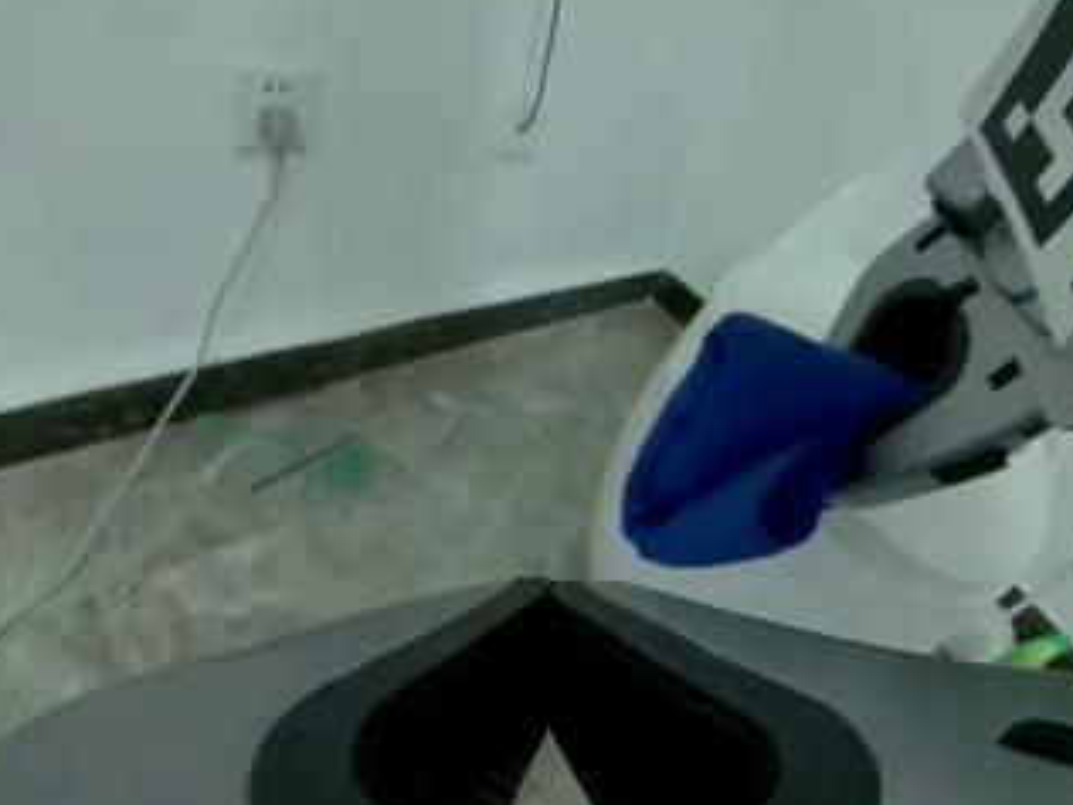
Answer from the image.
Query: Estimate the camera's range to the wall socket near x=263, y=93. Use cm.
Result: 45.5 centimetres
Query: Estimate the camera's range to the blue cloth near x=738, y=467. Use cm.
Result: 18.1 centimetres
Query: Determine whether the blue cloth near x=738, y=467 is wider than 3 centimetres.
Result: yes
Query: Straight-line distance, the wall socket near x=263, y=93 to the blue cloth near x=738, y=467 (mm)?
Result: 532 millimetres
